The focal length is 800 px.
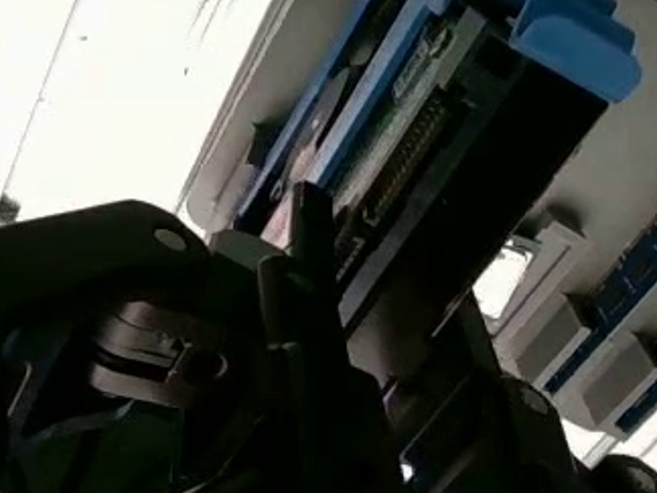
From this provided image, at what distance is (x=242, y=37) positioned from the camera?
286 mm

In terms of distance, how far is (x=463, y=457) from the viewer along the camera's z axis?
0.121 metres

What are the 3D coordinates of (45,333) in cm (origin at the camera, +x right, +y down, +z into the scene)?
(-3.3, 1.0, 9.2)

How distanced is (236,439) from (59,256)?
31mm

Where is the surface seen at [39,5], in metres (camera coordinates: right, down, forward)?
(-0.100, -0.083, 0.282)

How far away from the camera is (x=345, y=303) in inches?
5.41

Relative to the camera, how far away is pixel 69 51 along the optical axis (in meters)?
0.288

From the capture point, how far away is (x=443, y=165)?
0.427ft

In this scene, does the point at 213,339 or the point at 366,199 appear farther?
the point at 366,199

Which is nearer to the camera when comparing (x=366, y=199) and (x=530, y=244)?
(x=366, y=199)

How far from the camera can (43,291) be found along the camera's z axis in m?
0.090

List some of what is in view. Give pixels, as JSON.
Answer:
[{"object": "disk", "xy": [459, 61]}]

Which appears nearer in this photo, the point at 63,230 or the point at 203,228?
the point at 63,230

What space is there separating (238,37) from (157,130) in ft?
0.151

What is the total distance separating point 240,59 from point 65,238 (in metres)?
0.200

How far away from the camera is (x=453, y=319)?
14.0cm

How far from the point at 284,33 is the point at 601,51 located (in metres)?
0.177

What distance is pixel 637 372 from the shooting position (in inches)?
12.36
